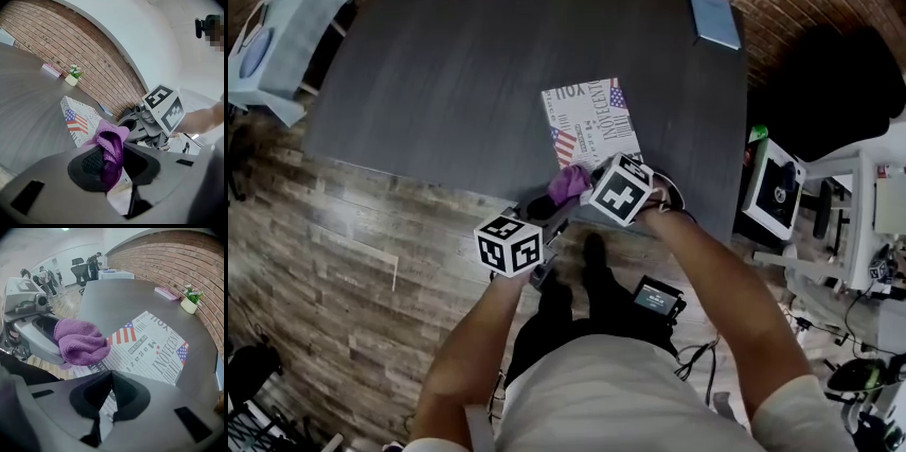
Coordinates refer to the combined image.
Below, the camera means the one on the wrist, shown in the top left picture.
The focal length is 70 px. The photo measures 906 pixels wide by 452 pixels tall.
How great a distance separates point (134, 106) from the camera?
45.89 inches

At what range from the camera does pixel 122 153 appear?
0.092 metres

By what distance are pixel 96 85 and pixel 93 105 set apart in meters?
0.326

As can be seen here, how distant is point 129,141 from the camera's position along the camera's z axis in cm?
13.1

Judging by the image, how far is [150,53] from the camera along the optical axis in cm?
66.2

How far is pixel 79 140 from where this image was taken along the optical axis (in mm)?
130

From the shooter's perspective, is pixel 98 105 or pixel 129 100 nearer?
pixel 98 105

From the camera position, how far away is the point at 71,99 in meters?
0.219

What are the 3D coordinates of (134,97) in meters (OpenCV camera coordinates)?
(0.393, -0.243, 1.083)

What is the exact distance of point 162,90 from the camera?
11.1 centimetres

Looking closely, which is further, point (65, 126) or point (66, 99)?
point (66, 99)

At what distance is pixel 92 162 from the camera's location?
72mm

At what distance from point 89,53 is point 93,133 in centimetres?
82.9

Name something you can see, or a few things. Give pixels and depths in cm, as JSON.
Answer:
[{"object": "purple cloth", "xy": [110, 141], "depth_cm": 9.8}]

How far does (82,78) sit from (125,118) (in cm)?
72.3

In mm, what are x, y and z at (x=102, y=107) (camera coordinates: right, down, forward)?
(-106, -47, 736)

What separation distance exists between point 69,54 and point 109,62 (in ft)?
1.554

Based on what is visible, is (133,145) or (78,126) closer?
(133,145)
